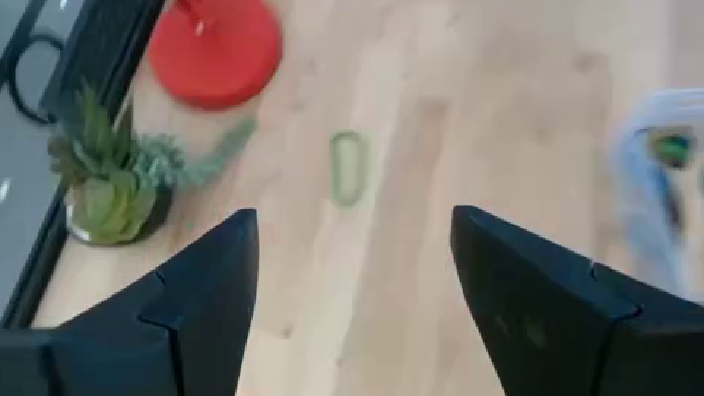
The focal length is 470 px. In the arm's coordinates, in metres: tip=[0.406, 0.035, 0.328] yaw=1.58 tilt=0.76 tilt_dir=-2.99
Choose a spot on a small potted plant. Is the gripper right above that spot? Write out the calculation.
Small potted plant: pixel (121, 170)
Where the gripper would land: (373, 308)
Gap right in the picture ≈ -0.213 m
Gap up in the picture ≈ 0.111 m
Picture right, in the arm's axes = (cos(yaw), sin(yaw)) = (cos(1.58), sin(1.58)) = (-0.009, 1.000)
Picture up, in the arm's axes = (-sin(yaw), cos(yaw)) = (-1.000, -0.009)
Move = gap right × picture right + gap up × picture up = -0.213 × (-0.009, 1.000) + 0.111 × (-1.000, -0.009) = (-0.109, -0.214) m
Goal = tip + move = (0.406, 0.035) + (-0.109, -0.214) = (0.297, -0.179) m
Length of the move = √((-0.109)² + (-0.214)²) = 0.240 m
Lined up (within 0.02 m)? 0.240 ≥ 0.02, so no
